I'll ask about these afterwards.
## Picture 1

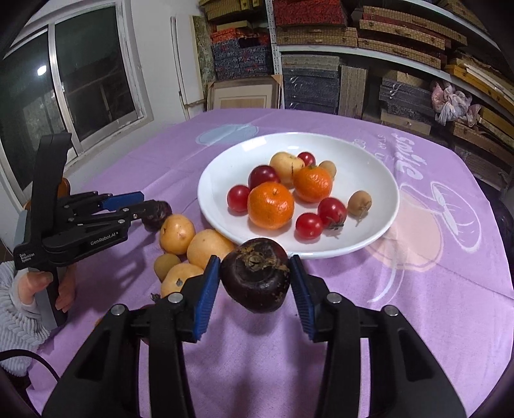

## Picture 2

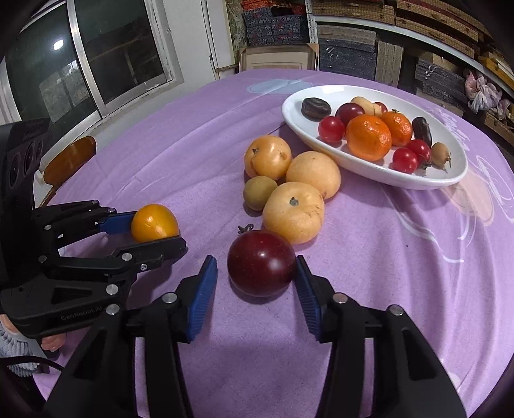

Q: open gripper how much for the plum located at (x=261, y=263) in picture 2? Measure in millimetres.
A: About 40 mm.
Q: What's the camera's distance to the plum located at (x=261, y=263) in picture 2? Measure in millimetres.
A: Maybe 101 mm.
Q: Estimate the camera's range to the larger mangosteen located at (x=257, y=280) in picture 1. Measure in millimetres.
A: 105 mm.
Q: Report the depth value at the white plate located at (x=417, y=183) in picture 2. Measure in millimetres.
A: The depth is 115 mm.
